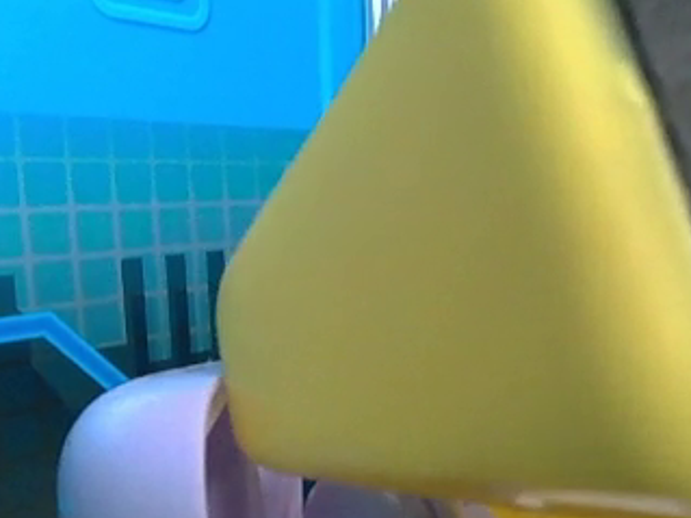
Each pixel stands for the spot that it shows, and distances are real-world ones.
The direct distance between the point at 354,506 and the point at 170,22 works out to 68.5cm.
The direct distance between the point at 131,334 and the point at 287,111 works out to 26.1cm.
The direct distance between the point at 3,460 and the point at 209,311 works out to 21.0cm.
